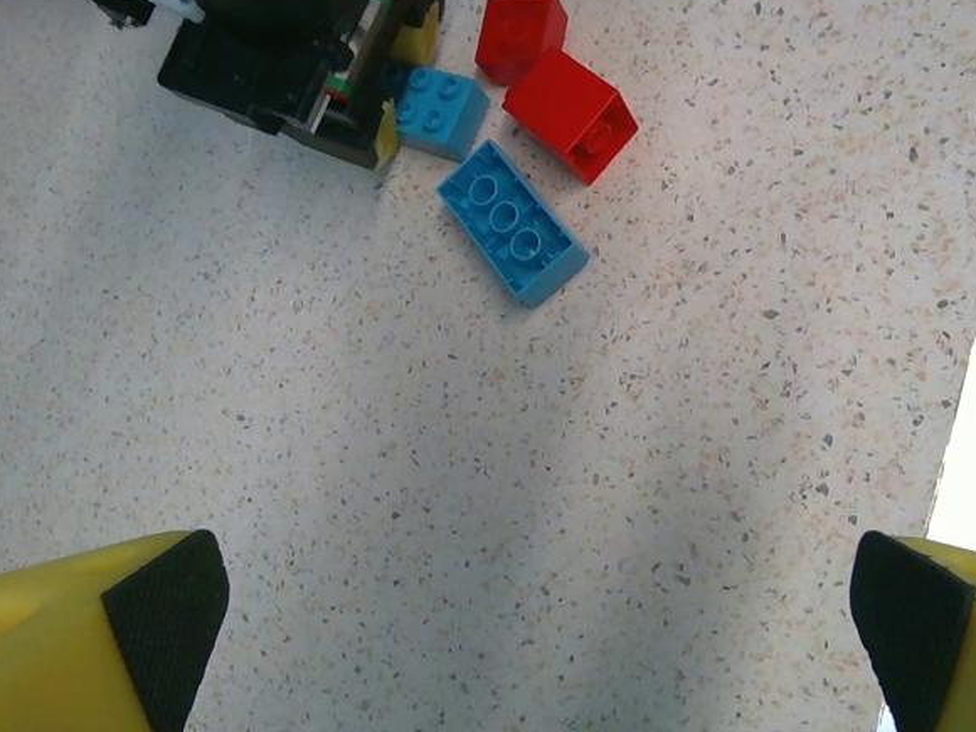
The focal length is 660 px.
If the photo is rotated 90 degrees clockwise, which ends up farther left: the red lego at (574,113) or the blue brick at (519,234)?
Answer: The blue brick.
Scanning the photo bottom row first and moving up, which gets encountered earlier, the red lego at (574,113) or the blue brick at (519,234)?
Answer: The blue brick.
